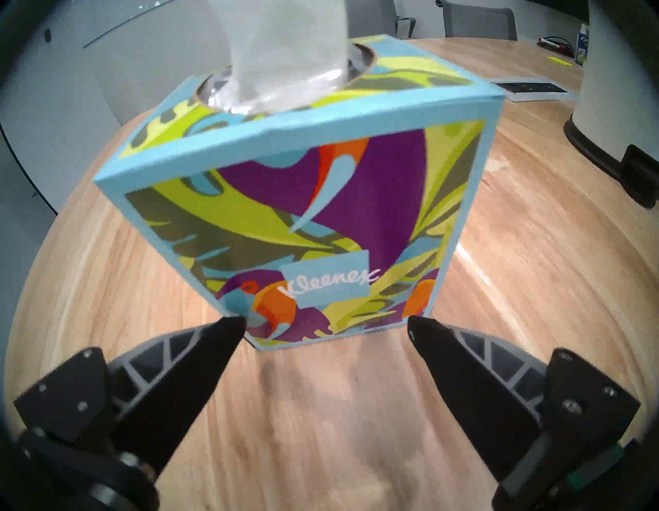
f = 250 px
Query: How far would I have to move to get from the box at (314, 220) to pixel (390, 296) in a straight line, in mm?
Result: 63
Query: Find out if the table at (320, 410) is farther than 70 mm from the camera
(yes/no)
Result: Yes
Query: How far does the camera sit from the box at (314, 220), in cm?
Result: 7.8
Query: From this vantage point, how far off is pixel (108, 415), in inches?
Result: 1.7
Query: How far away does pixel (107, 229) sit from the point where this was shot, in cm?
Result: 26.8
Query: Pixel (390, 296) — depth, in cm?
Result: 12.0
